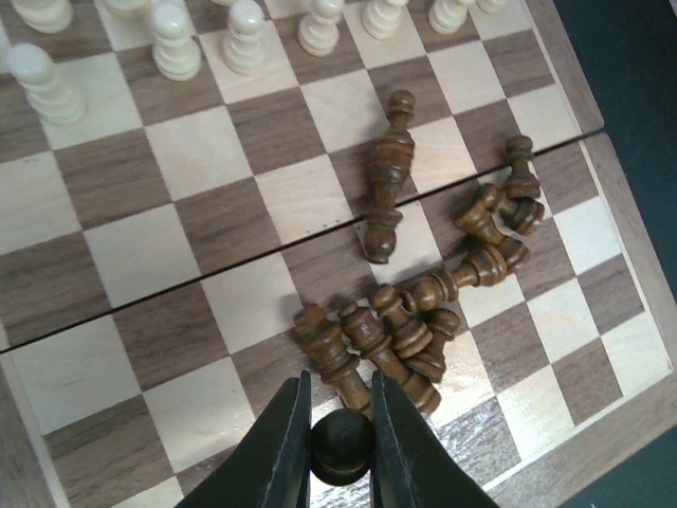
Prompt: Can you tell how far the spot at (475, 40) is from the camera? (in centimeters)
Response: 19.0 centimeters

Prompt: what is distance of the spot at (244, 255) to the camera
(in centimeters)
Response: 15.2 centimeters

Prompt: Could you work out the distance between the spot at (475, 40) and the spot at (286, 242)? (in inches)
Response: 5.1 inches

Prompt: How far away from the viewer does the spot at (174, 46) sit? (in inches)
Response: 5.4 inches

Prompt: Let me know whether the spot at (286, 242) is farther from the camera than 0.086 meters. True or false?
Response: True

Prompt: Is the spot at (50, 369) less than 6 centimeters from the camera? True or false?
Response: False

